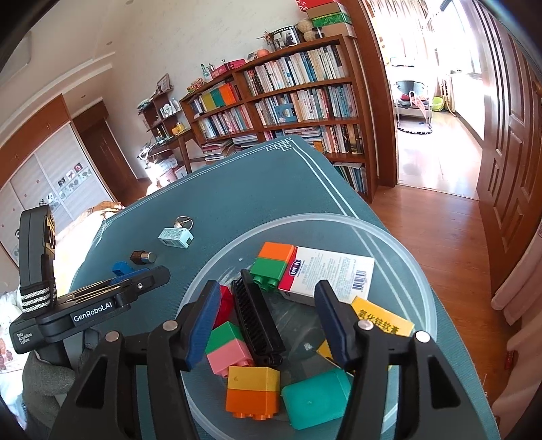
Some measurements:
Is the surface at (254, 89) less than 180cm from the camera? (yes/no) Yes.
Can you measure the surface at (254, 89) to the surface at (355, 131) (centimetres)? Around 77.1cm.
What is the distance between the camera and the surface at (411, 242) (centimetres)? Around 95.2cm.
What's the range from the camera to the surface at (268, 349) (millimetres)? Around 138mm.
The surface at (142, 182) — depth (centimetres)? Around 400.7cm.
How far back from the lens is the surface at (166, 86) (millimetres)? Around 1747mm.
